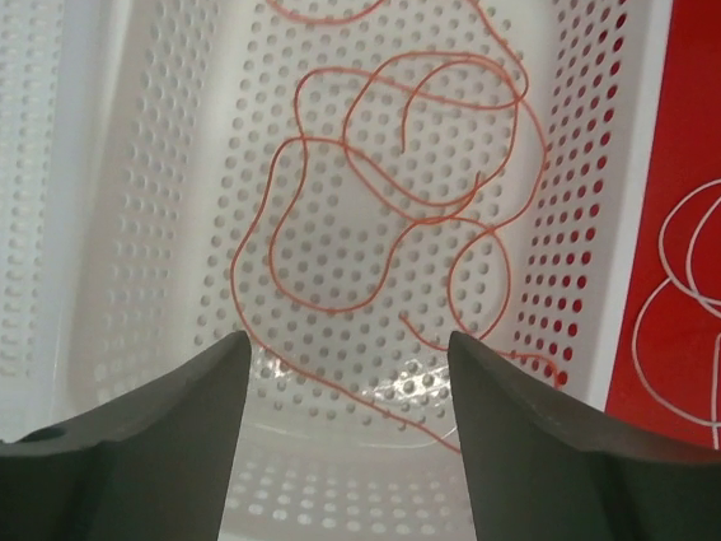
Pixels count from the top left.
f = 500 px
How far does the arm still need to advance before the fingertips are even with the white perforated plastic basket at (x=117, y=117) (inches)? 4.5 in
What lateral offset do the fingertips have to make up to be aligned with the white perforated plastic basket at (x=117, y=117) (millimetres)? 100 mm to the left
